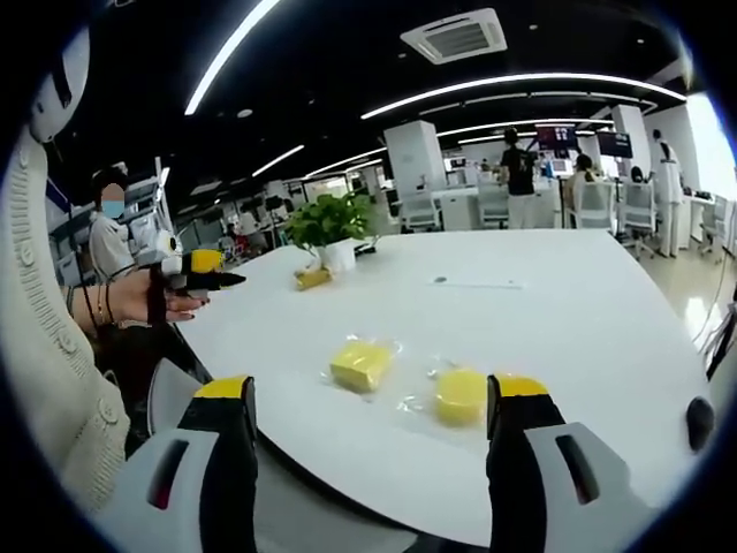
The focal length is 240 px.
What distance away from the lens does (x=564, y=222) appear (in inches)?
101.41

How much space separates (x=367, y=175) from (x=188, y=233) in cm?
478.2

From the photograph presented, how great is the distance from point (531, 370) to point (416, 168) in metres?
5.709

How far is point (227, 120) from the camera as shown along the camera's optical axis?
105.79 inches

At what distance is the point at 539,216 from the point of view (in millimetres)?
2510

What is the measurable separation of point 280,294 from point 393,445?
0.787 m

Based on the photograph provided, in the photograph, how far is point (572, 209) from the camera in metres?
1.842

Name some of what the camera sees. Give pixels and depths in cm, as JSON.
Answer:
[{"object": "yellow box", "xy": [312, 278], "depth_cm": 90.1}, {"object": "round block", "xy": [461, 394], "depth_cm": 27.5}, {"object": "white table", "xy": [553, 311], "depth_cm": 41.2}, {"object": "potted plant", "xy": [328, 225], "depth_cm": 85.1}, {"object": "square block", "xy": [361, 363], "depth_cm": 38.6}]

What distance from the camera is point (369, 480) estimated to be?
215 mm

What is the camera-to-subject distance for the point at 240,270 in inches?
65.33

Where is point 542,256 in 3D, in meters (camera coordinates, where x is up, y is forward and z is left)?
(0.055, 0.676, -0.587)

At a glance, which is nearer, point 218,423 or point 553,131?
point 218,423

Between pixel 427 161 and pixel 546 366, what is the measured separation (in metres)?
5.697

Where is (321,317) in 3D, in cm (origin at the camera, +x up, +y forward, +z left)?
(-12.6, 66.6, 13.8)

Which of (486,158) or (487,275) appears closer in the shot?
(487,275)

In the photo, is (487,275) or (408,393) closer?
(408,393)

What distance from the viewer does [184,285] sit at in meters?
0.274

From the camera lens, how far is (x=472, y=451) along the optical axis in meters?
0.220
